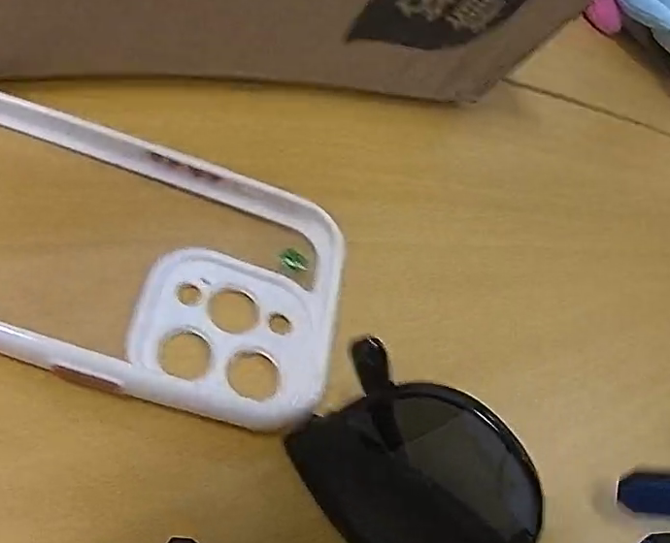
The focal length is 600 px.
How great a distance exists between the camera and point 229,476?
139 mm

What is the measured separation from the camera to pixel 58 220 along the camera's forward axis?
15.5cm

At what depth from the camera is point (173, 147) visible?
0.19 m

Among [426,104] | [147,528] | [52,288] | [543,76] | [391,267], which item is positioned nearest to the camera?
[147,528]

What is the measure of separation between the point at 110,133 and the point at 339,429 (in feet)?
0.37

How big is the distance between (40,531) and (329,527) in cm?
7.2

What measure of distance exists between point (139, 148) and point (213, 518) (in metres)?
0.11

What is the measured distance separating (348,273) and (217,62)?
0.292 feet

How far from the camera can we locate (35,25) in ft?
0.51

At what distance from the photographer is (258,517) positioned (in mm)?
136

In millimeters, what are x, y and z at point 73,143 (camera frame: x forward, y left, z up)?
(171, 81, 42)

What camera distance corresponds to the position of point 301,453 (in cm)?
14.6

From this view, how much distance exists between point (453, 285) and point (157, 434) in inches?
4.68

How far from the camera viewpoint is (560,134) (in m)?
0.33

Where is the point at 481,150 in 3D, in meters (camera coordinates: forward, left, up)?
(0.271, -0.066, 0.058)

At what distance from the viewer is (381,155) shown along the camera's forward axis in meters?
0.23

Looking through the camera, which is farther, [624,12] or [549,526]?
[624,12]

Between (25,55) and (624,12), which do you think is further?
(624,12)

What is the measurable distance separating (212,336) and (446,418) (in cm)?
6.5

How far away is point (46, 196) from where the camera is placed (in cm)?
15.7

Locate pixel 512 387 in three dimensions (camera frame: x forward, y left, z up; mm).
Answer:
(198, -61, -40)

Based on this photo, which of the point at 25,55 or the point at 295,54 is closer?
the point at 25,55

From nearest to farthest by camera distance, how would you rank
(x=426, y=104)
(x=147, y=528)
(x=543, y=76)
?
(x=147, y=528)
(x=426, y=104)
(x=543, y=76)
